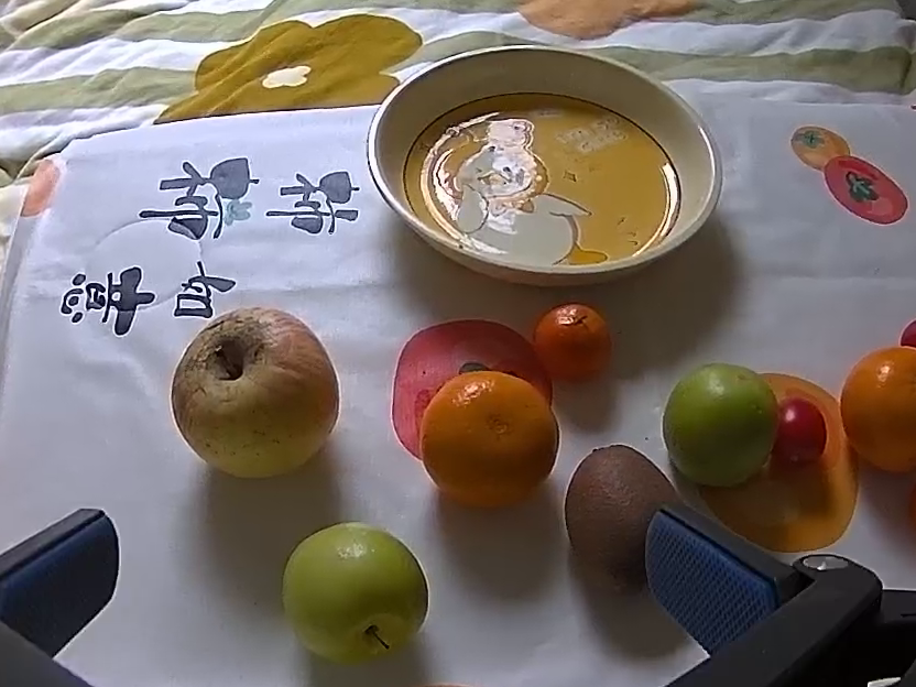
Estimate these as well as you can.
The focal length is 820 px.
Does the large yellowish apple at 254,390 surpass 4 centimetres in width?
Yes.
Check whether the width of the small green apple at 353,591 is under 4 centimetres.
No.
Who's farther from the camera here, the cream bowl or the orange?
The cream bowl is farther.
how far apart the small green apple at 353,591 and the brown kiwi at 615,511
Roughly 10.9 centimetres.
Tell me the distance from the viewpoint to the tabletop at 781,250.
Approximately 43.9 centimetres.
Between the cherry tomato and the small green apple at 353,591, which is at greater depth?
The cherry tomato.
